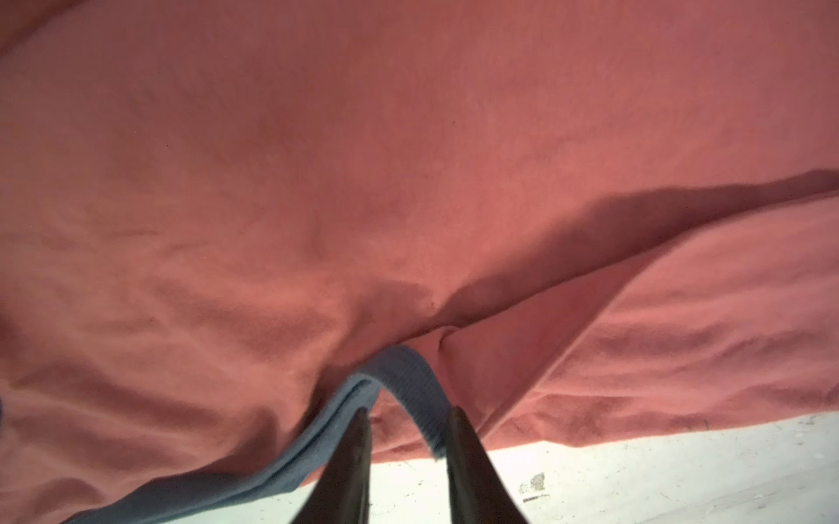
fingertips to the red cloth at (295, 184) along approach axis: 0.04 m
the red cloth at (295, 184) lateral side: left
